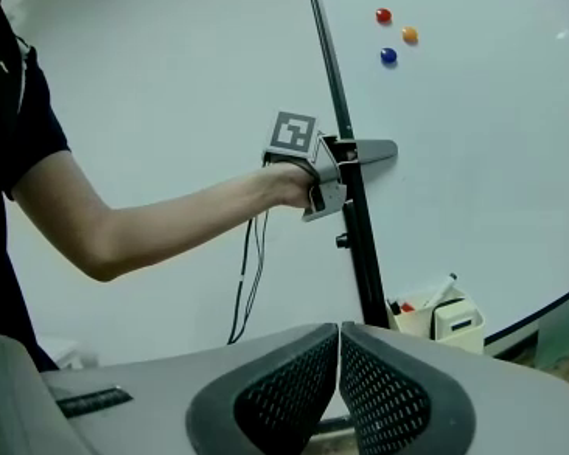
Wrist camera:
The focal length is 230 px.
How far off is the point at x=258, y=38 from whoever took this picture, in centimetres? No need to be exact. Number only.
91
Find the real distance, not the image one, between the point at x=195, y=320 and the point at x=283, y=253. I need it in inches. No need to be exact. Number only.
20
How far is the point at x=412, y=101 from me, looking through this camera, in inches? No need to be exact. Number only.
12
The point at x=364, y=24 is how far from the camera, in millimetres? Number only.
295
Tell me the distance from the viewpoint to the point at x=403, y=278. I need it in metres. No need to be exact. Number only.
0.33
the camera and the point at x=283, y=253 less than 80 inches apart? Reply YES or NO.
YES
